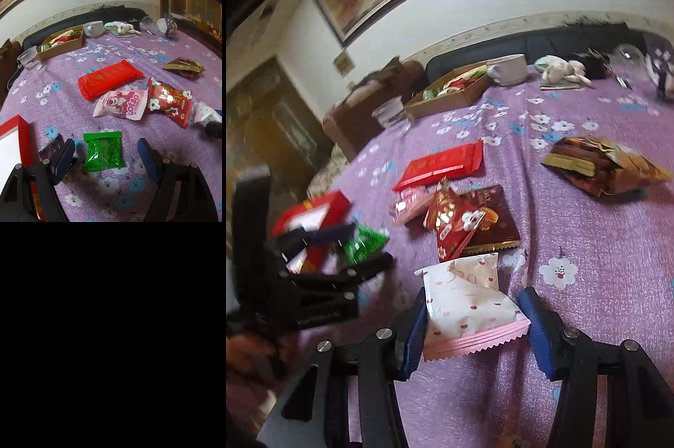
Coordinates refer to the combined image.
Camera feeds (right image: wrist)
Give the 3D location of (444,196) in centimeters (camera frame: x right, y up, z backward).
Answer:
(-0.4, 2.1, -16.5)

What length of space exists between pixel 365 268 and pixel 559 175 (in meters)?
0.18

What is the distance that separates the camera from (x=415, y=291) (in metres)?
0.16

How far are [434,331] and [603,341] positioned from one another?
9.1cm

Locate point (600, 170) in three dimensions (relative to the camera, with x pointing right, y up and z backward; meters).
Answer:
(0.099, 0.039, -0.114)

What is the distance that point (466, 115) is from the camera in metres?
0.34

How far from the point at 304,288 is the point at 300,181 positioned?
128.60 inches

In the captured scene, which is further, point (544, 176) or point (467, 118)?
point (467, 118)

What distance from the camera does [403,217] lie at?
19.3cm

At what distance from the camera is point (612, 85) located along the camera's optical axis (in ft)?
0.78

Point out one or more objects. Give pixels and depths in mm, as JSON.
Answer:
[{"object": "packet", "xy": [470, 303], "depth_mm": 100}]

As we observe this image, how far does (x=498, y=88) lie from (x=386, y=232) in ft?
1.22

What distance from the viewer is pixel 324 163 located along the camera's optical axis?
9.142ft

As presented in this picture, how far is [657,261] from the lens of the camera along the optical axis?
84 millimetres

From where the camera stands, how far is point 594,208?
13.3 cm

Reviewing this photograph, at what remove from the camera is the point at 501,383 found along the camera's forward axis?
9.2 cm

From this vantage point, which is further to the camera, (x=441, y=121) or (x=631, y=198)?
(x=441, y=121)

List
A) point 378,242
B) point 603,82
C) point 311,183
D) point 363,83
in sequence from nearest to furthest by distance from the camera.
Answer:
point 378,242 → point 603,82 → point 363,83 → point 311,183
